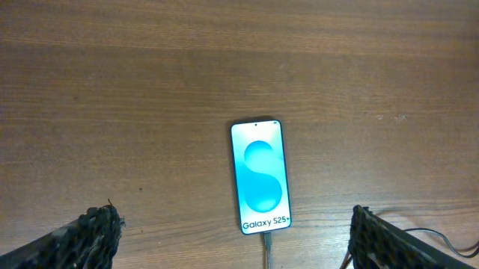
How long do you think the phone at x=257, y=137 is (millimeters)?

156 millimeters.

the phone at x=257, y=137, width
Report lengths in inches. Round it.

3 inches.

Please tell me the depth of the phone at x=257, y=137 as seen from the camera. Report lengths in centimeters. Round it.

35 centimeters.

